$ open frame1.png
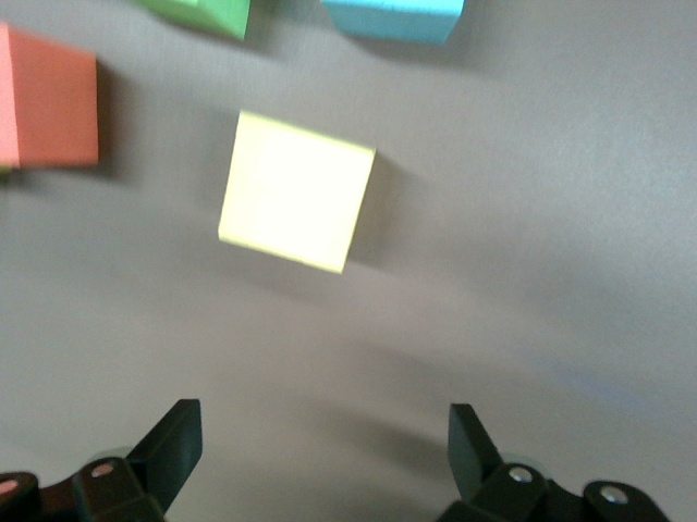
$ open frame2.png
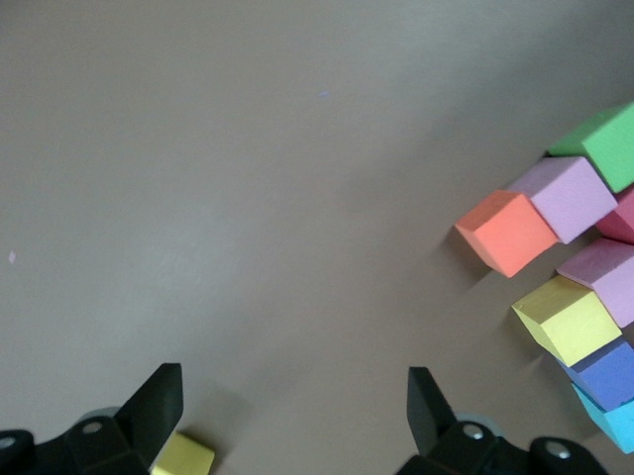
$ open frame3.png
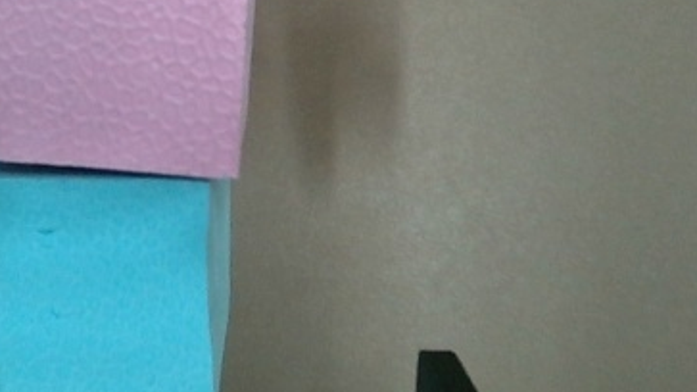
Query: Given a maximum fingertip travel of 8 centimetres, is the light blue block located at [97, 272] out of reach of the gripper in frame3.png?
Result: no
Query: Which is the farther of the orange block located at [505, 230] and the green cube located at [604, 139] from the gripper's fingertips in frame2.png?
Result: the green cube
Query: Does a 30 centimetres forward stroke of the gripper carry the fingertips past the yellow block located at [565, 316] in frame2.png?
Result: yes
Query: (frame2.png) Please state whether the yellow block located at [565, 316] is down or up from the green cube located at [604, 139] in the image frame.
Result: down
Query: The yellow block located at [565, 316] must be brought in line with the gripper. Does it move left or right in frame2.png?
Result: left
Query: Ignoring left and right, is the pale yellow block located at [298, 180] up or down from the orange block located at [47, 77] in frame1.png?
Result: down
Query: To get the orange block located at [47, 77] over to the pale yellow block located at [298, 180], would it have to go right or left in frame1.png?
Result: right
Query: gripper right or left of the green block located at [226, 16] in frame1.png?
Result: right
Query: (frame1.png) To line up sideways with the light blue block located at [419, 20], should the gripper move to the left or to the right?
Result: right
